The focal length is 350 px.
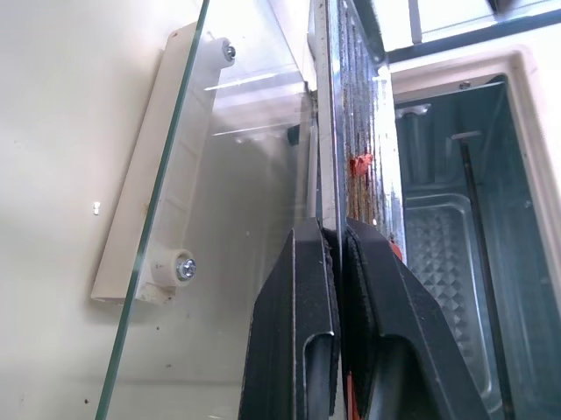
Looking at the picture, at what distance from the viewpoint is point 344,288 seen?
0.244ft

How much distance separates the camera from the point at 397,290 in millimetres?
65

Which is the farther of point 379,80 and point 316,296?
point 379,80

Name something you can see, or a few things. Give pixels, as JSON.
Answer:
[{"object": "lowered door", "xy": [167, 201]}]

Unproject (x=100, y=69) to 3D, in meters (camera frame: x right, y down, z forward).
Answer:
(-0.082, -0.065, 0.158)

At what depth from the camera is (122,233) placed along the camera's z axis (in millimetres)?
154

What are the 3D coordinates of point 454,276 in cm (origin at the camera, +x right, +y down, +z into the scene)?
(18.4, 6.9, 35.5)

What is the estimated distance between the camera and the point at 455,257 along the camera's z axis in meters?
0.361

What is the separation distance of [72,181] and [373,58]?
0.575 ft

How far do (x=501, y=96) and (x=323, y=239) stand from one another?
233 mm

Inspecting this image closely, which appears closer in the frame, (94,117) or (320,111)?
(320,111)

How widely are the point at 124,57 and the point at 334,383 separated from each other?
17.8 cm

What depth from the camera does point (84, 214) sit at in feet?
0.458

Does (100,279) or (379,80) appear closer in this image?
(100,279)

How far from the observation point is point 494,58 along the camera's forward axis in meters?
0.235

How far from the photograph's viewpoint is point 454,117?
0.913 ft

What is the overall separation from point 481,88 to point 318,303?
252 mm

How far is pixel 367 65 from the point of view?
19.7 cm
